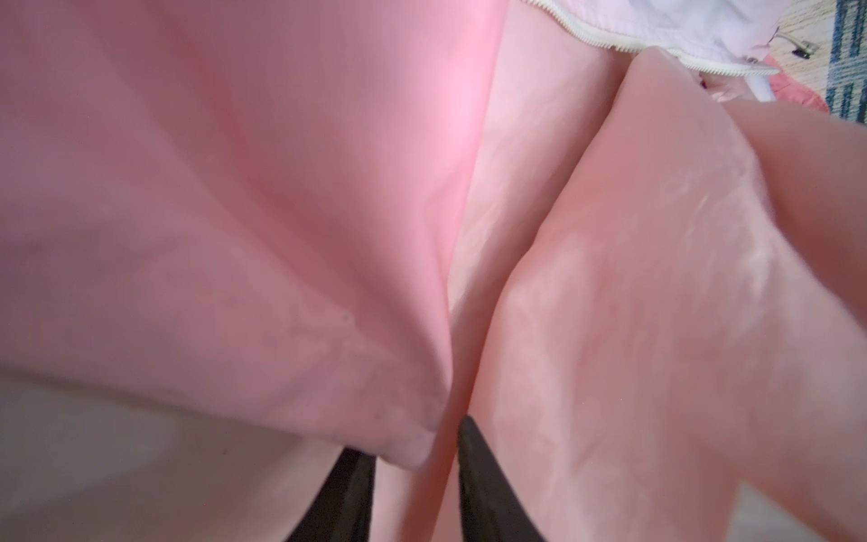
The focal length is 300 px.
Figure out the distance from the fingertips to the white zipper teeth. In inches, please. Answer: 9.4 inches
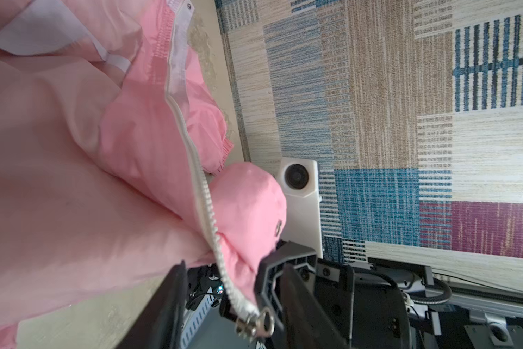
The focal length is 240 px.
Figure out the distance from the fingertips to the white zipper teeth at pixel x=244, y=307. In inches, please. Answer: 1.9 inches
